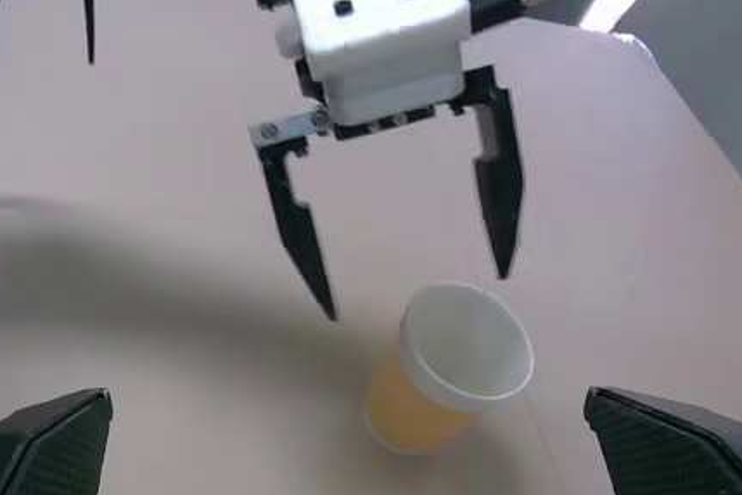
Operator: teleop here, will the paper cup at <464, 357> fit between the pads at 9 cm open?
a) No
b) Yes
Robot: b)
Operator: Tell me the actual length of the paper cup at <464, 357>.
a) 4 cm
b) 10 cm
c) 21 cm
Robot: b)
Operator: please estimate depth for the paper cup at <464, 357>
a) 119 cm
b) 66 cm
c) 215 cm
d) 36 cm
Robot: d)
